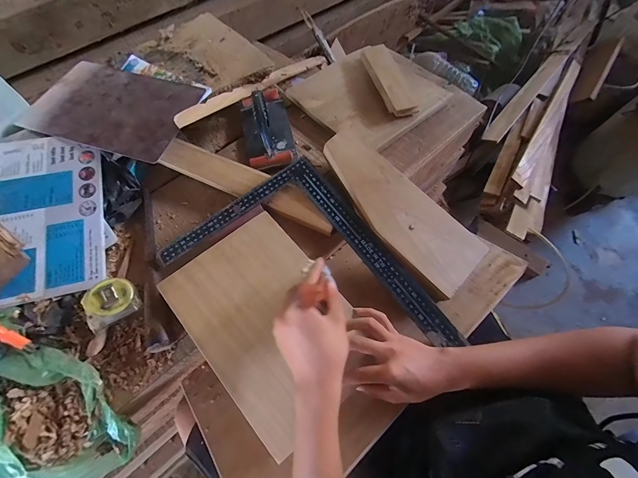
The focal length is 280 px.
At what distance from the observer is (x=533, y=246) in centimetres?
107.0

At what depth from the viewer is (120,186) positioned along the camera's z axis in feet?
1.72

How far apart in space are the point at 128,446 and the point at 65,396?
0.11 meters

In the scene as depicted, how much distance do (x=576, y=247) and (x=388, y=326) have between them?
1.16 m

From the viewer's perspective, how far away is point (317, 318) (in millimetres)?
317

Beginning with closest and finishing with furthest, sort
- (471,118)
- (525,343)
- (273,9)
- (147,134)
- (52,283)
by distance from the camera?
1. (525,343)
2. (52,283)
3. (147,134)
4. (471,118)
5. (273,9)

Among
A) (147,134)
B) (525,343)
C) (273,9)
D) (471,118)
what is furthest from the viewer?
(273,9)

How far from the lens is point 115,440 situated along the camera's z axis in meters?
0.38

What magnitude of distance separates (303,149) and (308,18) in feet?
2.26

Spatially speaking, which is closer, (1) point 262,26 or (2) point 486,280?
(2) point 486,280

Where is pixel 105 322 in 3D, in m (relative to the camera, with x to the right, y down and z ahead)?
(-0.300, 0.117, 0.398)

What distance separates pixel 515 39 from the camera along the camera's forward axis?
55.66 inches

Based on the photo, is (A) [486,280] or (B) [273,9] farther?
(B) [273,9]

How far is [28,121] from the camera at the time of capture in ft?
1.77

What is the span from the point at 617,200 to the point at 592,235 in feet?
0.67

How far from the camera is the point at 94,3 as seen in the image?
0.77 meters

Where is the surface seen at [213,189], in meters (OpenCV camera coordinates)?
(-0.201, -0.094, 0.537)

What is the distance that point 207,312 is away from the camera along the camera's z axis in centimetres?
39.5

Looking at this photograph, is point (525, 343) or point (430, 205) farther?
point (430, 205)

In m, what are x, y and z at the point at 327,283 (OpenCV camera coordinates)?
(0.011, 0.058, 0.372)

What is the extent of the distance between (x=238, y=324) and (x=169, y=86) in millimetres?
508

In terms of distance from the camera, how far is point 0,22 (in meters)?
0.68

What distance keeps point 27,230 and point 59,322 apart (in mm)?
173
